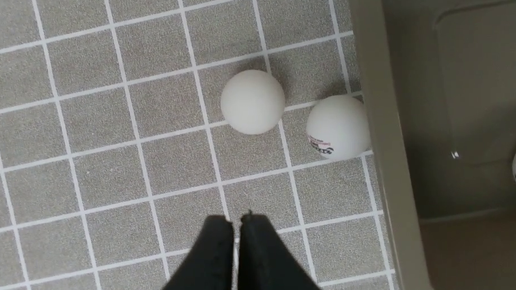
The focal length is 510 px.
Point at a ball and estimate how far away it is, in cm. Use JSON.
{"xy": [253, 93], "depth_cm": 30.1}
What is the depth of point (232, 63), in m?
0.331
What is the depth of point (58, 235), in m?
0.342
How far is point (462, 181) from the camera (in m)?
0.323
